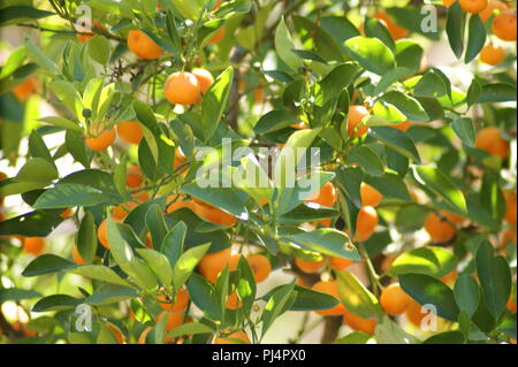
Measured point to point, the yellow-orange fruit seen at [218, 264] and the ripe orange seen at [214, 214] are 5 cm apart.
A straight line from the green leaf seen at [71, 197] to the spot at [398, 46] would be 40 cm long.
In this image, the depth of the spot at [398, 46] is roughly 135 cm.
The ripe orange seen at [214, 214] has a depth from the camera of 121 cm.
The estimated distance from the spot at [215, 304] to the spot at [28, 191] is 22 cm.
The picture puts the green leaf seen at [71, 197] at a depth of 116 cm.
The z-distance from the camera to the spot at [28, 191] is 124 cm.
